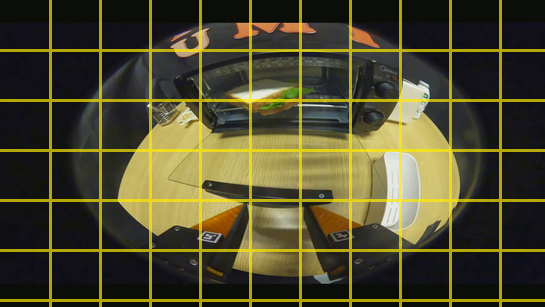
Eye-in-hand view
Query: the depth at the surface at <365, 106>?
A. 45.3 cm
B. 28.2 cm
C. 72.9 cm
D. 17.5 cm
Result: D
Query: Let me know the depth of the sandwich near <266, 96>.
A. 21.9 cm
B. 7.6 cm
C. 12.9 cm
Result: A
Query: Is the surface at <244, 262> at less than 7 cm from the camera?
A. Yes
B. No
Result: B
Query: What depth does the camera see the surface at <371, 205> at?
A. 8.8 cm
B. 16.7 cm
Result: B
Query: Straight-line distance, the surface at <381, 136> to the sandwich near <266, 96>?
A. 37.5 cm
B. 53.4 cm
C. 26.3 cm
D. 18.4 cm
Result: C
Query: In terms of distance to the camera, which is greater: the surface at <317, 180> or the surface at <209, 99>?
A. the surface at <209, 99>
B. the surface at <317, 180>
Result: A
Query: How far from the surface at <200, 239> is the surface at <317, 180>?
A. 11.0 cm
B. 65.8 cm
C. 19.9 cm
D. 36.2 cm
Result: C
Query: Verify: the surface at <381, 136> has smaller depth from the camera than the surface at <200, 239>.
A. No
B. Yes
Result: A
